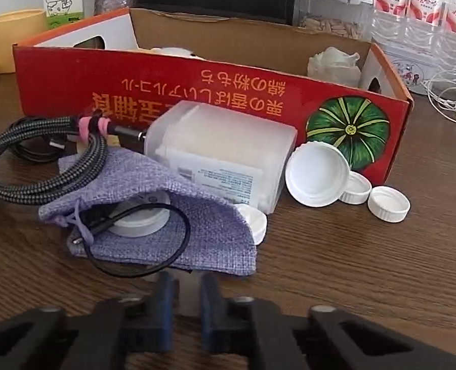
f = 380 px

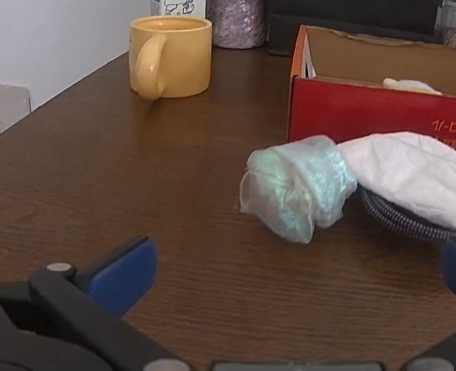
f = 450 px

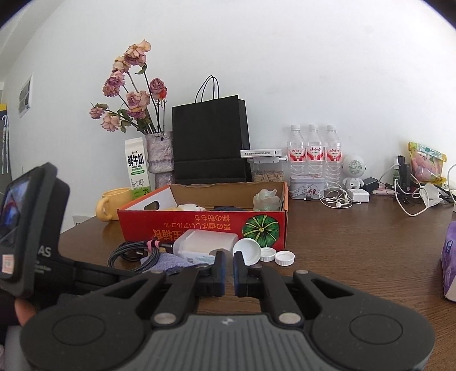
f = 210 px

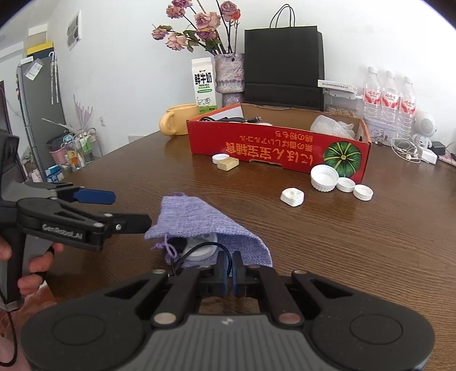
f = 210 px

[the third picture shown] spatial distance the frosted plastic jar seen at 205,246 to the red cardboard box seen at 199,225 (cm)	5.9
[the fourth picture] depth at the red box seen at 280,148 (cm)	32.1
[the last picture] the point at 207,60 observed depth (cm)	61.6
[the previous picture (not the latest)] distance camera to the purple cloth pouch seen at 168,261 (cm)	26.5
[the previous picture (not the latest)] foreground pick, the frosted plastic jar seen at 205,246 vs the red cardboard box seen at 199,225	frosted plastic jar
